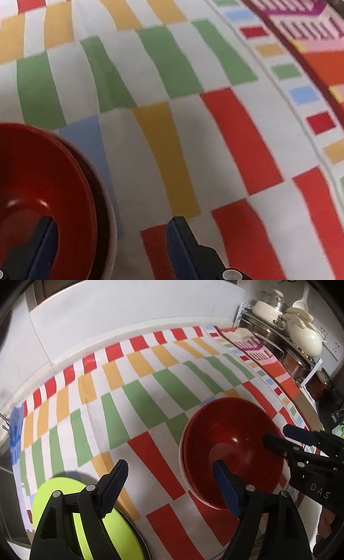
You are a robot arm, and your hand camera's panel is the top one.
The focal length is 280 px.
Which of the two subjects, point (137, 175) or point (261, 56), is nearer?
point (137, 175)

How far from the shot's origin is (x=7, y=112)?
235mm

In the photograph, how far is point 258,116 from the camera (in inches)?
10.36

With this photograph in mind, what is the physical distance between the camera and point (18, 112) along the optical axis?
0.24 metres

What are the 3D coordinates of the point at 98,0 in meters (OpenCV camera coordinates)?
(-0.095, -0.197, 0.343)

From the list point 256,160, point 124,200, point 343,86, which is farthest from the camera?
point 343,86

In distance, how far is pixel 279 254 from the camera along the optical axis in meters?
0.20

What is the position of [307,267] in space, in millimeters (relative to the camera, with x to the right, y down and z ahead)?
(118, 101, 192)

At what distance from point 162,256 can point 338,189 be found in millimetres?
181

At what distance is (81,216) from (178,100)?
153 millimetres

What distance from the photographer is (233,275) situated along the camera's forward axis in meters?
0.08

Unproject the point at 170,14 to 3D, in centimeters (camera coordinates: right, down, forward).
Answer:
(0.5, -16.3, 33.6)

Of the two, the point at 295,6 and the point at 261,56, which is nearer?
the point at 261,56

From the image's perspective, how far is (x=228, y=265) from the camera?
18.9 cm

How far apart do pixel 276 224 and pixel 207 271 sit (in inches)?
5.90

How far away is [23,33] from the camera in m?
0.30

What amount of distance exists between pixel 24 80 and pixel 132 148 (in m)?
0.14

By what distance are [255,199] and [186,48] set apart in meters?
0.18

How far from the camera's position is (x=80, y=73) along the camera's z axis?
266mm

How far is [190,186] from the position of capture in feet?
0.72

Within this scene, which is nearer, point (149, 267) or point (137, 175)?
point (149, 267)

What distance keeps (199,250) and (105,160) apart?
143 mm

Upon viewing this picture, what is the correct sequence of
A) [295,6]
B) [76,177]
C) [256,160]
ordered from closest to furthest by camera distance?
[76,177] < [256,160] < [295,6]
